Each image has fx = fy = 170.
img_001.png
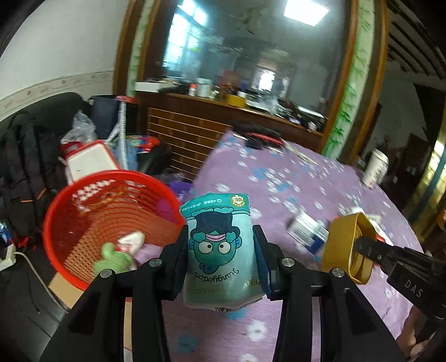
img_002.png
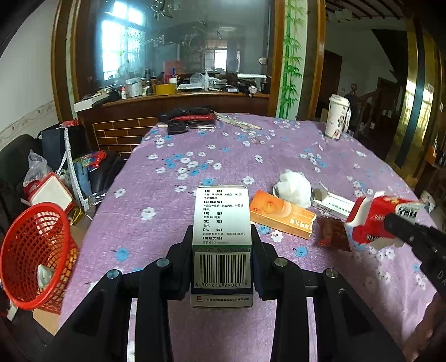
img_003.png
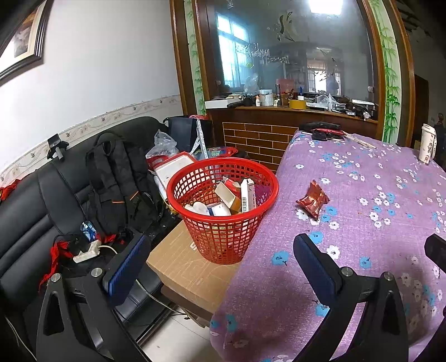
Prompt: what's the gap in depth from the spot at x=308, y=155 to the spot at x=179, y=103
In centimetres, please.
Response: 111.3

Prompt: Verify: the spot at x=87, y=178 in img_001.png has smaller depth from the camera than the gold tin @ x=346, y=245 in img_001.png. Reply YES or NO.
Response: NO

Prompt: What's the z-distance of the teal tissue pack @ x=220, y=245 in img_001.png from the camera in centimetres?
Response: 9.7

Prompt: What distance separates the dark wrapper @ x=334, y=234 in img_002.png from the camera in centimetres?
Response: 19.7

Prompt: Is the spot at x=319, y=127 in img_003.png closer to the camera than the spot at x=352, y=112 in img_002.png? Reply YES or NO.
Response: YES

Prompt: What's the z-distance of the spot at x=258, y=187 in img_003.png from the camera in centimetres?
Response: 36.9

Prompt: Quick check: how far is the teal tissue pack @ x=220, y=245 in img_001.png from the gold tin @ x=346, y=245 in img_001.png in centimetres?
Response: 10.4

